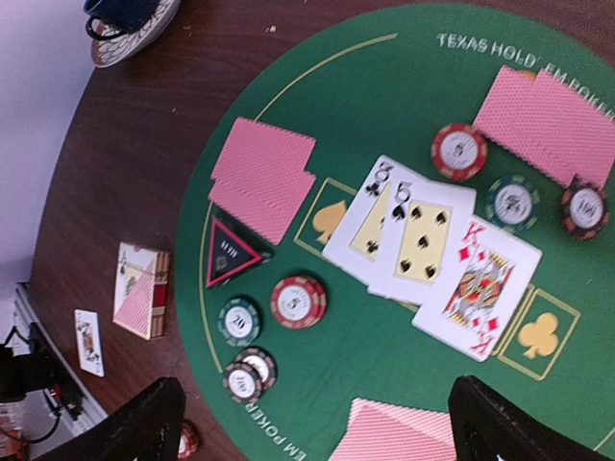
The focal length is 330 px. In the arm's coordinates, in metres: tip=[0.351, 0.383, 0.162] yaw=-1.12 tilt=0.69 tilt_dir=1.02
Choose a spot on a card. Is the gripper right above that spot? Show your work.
Card: at (468, 312)
Going straight down, the gripper lands at: (399, 328)
Gap right in the picture ≈ 0.050 m
Gap up in the picture ≈ 0.010 m
Picture right, in the arm's axes = (cos(yaw), sin(yaw)) = (cos(-1.12), sin(-1.12)) = (0.436, -0.900)
Picture up, in the arm's axes = (-sin(yaw), cos(yaw)) = (0.900, 0.436)
Move = gap right × picture right + gap up × picture up = 0.050 × (0.436, -0.900) + 0.010 × (0.900, 0.436) = (0.031, -0.041) m
Goal = tip + move = (0.351, 0.383) + (0.031, -0.041) = (0.382, 0.342) m
Length of the move = √(0.031² + (-0.041)²) = 0.051 m
Lined up (within 0.02 m)? 0.051 ≥ 0.02, so no
